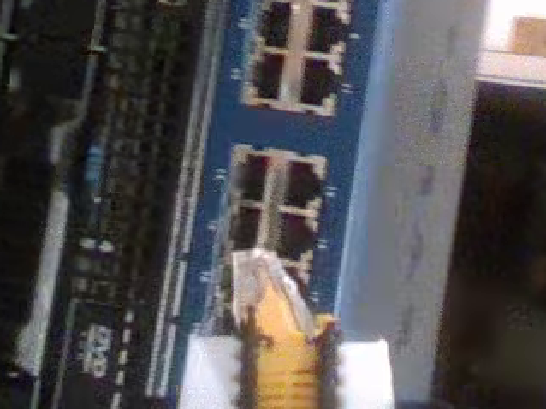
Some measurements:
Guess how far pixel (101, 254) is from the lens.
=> About 278mm.
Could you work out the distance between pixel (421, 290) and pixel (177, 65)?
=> It comes to 176mm.
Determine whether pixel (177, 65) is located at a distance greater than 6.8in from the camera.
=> yes
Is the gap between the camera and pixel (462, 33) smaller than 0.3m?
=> no
